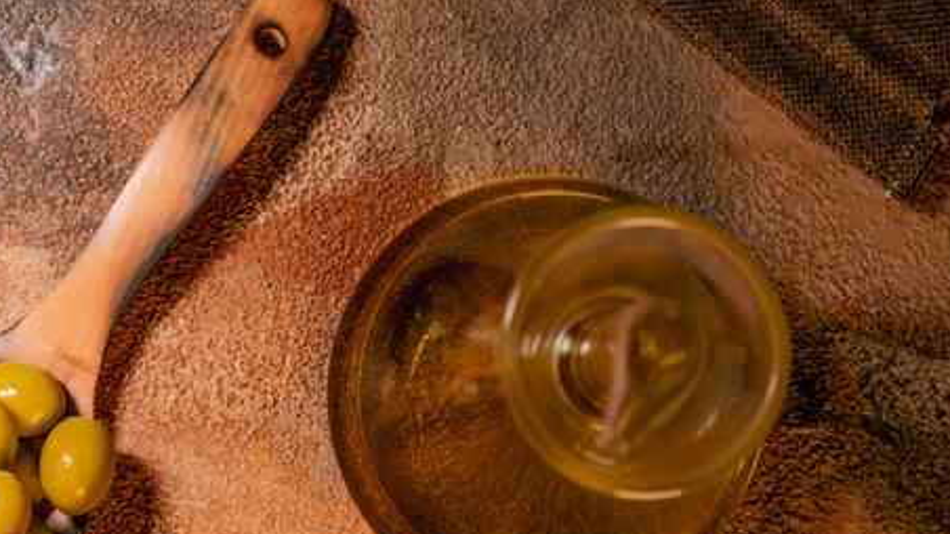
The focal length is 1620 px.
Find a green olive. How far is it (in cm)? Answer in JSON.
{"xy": [76, 465], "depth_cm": 38.0}
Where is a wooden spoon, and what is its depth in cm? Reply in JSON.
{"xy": [99, 286], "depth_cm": 40.5}
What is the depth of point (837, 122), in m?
0.43
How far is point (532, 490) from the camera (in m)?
0.34
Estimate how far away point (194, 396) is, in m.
0.42
